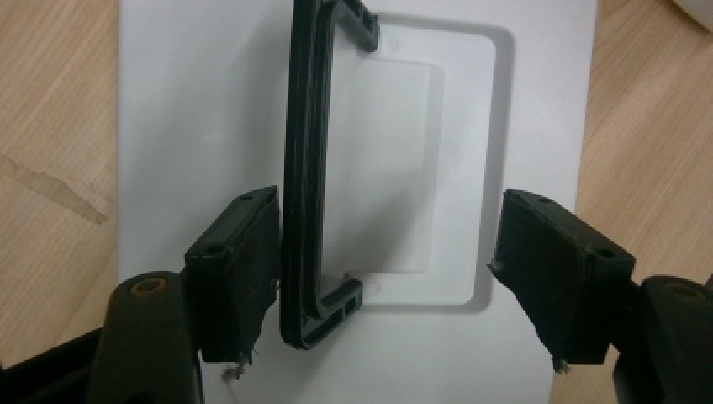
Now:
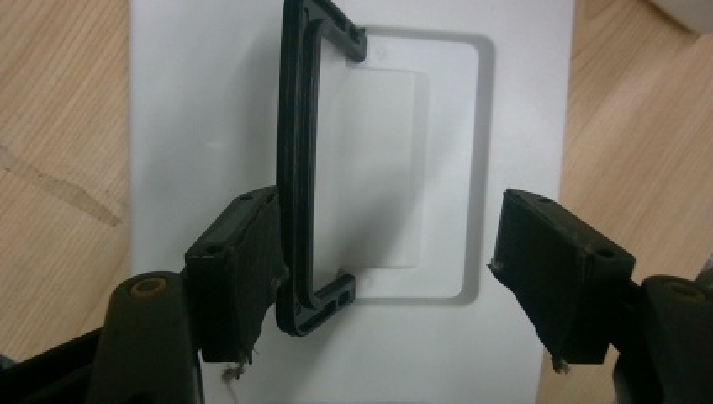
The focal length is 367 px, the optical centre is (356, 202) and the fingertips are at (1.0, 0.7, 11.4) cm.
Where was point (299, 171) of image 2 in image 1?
[309, 167]
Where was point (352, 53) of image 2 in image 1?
[364, 41]
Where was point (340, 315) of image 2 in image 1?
[346, 324]
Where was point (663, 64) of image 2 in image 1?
[679, 65]
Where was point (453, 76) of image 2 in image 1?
[469, 70]
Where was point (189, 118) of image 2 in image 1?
[184, 108]
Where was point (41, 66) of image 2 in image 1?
[18, 46]
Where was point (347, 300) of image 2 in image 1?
[353, 307]
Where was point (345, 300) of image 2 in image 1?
[352, 307]
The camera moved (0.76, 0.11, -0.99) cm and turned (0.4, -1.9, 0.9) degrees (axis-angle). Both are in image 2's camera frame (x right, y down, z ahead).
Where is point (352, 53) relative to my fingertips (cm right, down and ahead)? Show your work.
In image 1: (364, 41)
Lens distortion: small
Corrected for the turn = (364, 41) rotated by (-0.4, 1.9, -0.9) degrees = (374, 44)
Disparity in x = 374 − 352 = 22 px
Pixels from centre = 374 − 356 = 18 px
Depth = (focal length × move right − pixels from centre × move ahead) ÷ disparity = (367 × 0.76 − 18 × (-0.99)) ÷ 22 = (278.92 − (-17.82)) ÷ 22 = 296.74 ÷ 22 = 13.5 cm
Right of the camera = (x − centre x) × depth ÷ focal length = (352 − 356) × 13.5 ÷ 367 = -0.1 cm
Down from the camera = (y − centre y) × depth ÷ focal length = (53 − 202) × 13.5 ÷ 367 = -5.5 cm
Offset = (right, down, depth) − fingertips = (-0.1, -5.5, 13.5) − (1.0, 0.7, 11.4) = (-1.1, -6.2, 2.1) cm
Is that point where the fingertips would close? no
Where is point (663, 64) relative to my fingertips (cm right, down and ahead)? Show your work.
In image 1: (679, 65)
Lens distortion: small
Corrected for the turn = (679, 65) rotated by (-0.4, 1.9, -0.9) degrees = (698, 59)
Disparity in x = 698 − 663 = 35 px
Pixels from centre = 698 − 356 = 342 px
Depth = (focal length × move right − pixels from centre × move ahead) ÷ disparity = (367 × 0.76 − 342 × (-0.99)) ÷ 35 = (278.92 − (-338.58)) ÷ 35 = 617.5 ÷ 35 = 17.6 cm
Right of the camera ≈ 14.9 cm
Down from the camera ≈ -6.7 cm
Offset = (right, down, depth) − fingertips = (14.9, -6.7, 17.6) − (1.0, 0.7, 11.4) = (13.9, -7.4, 6.2) cm
Is that point where the fingertips would close? no
